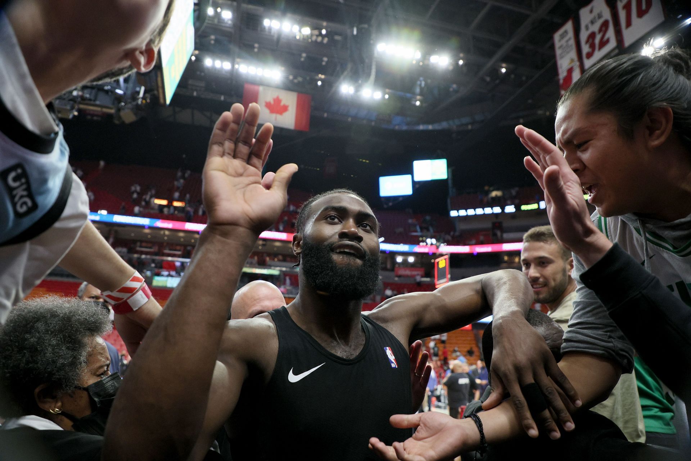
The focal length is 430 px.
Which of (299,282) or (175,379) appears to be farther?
(299,282)

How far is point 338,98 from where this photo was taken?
2083cm

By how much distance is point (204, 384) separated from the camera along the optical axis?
1.05 m

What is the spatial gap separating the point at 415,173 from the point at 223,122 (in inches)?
863

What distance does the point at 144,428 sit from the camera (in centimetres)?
100

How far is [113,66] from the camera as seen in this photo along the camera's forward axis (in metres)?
1.09

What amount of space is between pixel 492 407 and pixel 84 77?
1.63m

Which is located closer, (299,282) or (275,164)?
(299,282)

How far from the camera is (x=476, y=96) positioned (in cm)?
2169

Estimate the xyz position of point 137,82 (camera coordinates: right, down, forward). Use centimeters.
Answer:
(-542, -385, 1119)

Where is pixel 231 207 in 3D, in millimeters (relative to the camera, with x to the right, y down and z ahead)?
(-315, -62, 1183)

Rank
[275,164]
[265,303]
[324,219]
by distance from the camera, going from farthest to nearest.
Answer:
[275,164], [265,303], [324,219]

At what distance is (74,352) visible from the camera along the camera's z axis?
1.80 m

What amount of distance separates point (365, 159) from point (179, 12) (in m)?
24.0

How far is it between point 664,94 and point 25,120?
1.91m

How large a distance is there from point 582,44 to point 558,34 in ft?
3.15

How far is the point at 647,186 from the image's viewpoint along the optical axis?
58.6 inches

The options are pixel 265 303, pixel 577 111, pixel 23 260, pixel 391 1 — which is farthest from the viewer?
pixel 391 1

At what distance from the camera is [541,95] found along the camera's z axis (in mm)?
20234

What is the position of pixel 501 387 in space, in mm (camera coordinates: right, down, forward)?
(587, 591, 1617)

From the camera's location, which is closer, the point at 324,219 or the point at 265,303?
the point at 324,219

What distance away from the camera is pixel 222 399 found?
4.96 feet

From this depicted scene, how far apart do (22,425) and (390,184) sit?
76.5 ft
